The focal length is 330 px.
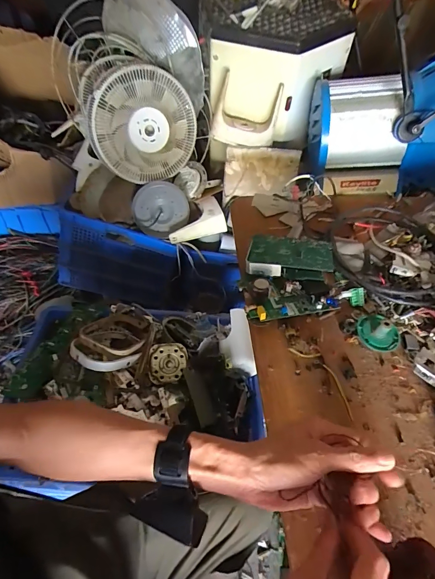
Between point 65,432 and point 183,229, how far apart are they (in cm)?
86.3

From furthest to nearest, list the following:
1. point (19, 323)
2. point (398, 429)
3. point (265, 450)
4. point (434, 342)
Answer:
point (19, 323), point (434, 342), point (398, 429), point (265, 450)

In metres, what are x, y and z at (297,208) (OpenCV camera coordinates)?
(0.180, -0.184, 0.749)

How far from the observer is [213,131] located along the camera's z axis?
3.580 feet

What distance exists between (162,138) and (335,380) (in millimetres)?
911

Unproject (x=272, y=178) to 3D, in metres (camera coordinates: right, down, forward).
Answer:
(0.194, -0.391, 1.164)

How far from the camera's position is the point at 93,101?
968 mm

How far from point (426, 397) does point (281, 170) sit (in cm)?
86.8

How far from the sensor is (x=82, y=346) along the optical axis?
76.1 cm

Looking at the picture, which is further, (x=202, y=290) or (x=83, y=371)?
(x=202, y=290)

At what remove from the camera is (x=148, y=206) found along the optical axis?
46.52 inches

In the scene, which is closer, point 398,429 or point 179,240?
point 398,429

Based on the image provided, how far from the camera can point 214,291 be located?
1.36m

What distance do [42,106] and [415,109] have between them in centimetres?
153.6

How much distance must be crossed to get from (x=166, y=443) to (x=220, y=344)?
0.54 metres

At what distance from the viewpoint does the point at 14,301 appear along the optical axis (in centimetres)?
134.8

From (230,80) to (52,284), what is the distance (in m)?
1.02

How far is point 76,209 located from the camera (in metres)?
1.10

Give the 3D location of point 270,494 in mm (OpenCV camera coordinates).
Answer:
(49, 191, 309)

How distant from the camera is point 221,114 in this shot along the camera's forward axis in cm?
106.3

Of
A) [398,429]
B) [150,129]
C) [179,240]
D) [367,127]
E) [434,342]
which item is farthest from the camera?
[179,240]

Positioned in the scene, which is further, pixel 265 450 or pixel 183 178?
pixel 183 178

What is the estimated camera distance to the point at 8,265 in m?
1.45
